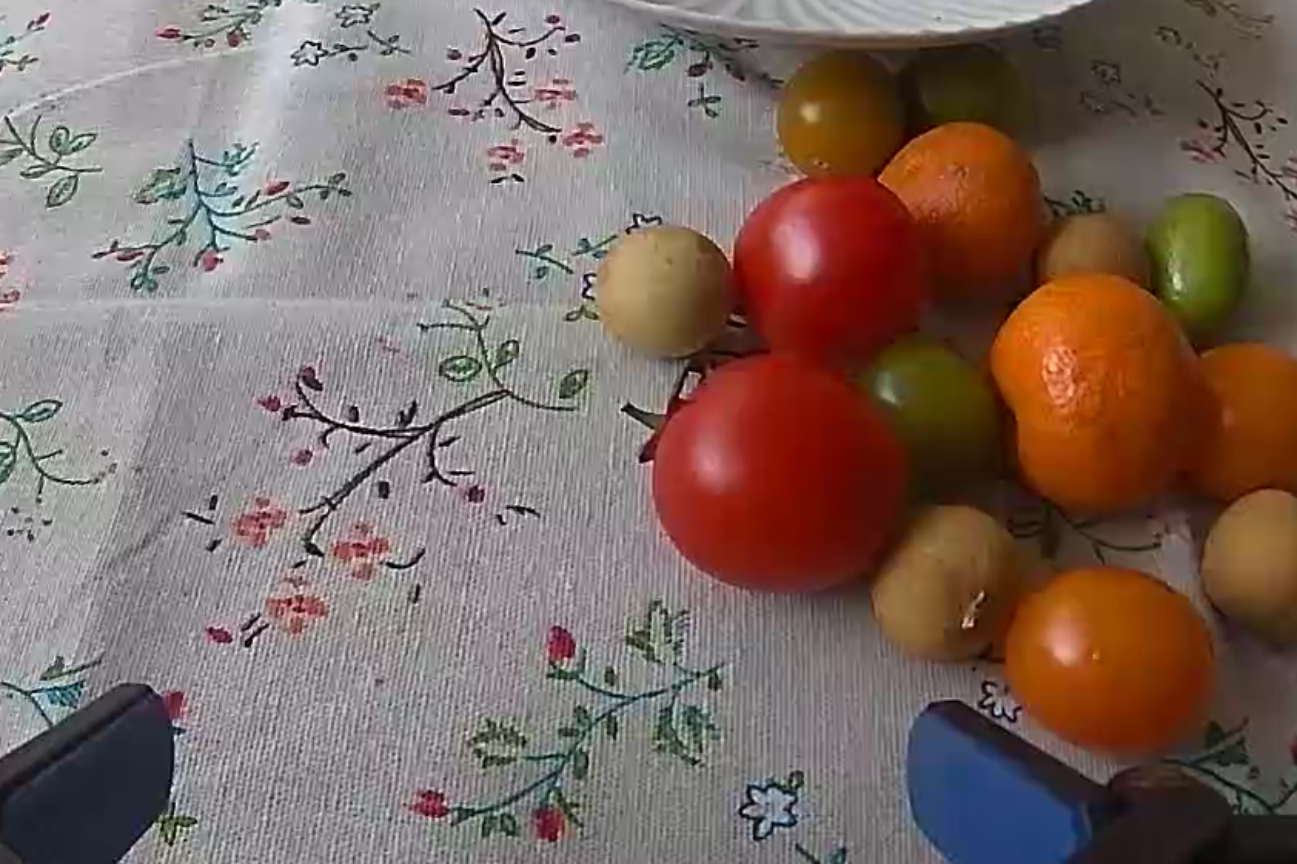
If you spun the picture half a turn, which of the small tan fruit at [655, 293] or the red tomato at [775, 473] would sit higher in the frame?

The red tomato.

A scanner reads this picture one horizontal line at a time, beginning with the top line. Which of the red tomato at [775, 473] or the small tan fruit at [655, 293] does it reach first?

The small tan fruit.

